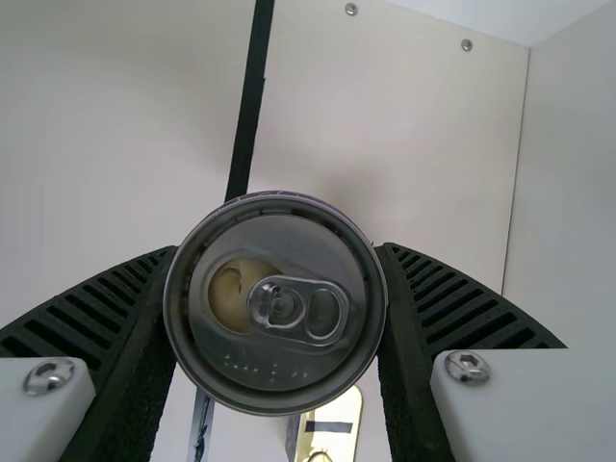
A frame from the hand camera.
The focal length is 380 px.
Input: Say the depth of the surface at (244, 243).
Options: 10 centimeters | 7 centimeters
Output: 10 centimeters
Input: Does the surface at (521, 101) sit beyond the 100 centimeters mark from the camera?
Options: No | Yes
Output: No
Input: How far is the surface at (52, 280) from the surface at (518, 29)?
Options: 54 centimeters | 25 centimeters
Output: 54 centimeters
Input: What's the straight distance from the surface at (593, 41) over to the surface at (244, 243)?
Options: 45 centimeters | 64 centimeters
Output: 45 centimeters
